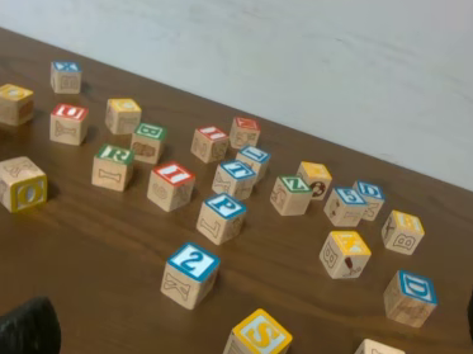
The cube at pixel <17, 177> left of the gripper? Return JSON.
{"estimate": true}
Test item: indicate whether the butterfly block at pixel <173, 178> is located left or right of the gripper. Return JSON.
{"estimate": "left"}
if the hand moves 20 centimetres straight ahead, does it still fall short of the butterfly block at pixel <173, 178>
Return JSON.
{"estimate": true}
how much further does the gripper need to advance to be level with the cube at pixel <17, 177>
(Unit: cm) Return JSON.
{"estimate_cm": 21.5}
